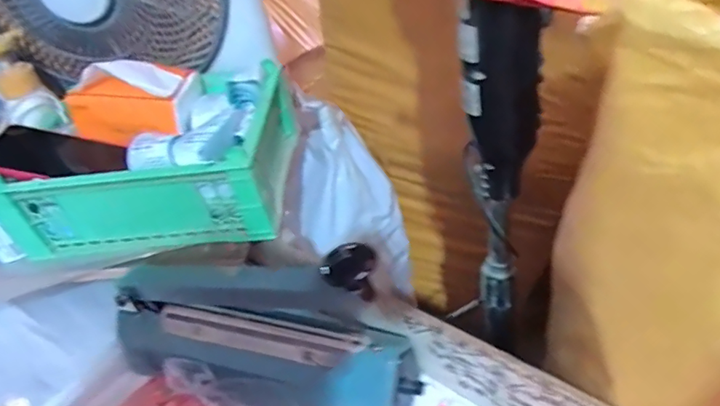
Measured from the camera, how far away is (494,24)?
40.3 cm

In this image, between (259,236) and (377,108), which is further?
(377,108)

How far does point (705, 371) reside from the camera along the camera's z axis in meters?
0.294

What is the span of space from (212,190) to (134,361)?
200 mm

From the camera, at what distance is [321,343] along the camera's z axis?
1.519 ft

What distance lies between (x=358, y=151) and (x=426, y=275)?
1.385 ft

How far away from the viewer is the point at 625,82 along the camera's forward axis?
0.267 meters

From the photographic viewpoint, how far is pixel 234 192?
52.2 cm

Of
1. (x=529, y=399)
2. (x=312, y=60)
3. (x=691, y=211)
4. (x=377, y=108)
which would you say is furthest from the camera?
(x=312, y=60)

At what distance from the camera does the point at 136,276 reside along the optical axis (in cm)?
51.4

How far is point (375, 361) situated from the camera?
1.453 ft

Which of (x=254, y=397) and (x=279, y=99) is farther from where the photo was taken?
(x=279, y=99)

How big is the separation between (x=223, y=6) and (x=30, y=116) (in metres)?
0.263

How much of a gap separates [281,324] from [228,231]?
13.4 cm

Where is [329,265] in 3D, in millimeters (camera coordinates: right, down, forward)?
(-24, 50, 403)

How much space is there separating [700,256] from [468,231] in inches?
27.78

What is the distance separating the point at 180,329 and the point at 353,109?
66.1 cm

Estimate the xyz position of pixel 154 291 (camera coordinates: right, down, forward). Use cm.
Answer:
(-19.8, 8.5, 49.7)

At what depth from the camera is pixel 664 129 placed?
258mm

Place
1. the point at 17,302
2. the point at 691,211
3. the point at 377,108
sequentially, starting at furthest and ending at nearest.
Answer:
the point at 377,108 > the point at 17,302 > the point at 691,211

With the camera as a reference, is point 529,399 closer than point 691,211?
No

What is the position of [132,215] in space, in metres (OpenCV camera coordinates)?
(-0.246, 0.014, 0.558)

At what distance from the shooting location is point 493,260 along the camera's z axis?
0.589 m
